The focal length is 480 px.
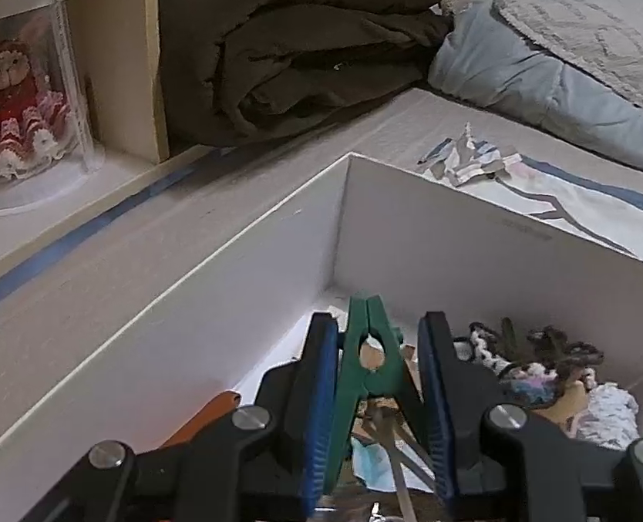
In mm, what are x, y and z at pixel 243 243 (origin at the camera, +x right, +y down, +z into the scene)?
(-39, -8, 232)

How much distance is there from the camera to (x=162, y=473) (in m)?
0.075

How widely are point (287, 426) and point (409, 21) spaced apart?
73.8 centimetres

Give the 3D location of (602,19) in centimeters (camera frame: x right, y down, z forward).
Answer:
(52.7, -45.0, 69.6)

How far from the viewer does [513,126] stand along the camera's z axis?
75.8 centimetres

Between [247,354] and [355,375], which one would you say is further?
[247,354]

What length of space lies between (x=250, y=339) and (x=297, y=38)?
0.343 m

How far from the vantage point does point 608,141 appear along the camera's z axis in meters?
0.691

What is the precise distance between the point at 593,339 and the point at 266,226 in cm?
22.9

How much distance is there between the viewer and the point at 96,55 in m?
0.457

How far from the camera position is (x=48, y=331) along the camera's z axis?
0.335m

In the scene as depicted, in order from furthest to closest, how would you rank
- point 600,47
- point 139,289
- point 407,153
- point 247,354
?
point 600,47, point 407,153, point 139,289, point 247,354

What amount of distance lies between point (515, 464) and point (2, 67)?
1.801 ft

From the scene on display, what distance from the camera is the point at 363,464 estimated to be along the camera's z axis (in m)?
0.196

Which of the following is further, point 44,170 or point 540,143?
point 540,143

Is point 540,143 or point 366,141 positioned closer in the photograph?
point 366,141

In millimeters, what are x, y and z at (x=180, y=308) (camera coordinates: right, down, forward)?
(-62, 21, 203)

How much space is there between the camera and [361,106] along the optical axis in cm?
71.2

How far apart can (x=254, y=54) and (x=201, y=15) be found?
0.225 feet

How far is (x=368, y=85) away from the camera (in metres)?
0.639

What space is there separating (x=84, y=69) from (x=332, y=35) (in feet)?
0.984

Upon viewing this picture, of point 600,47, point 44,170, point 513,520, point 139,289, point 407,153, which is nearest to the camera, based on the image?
point 513,520

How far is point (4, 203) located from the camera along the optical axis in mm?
410
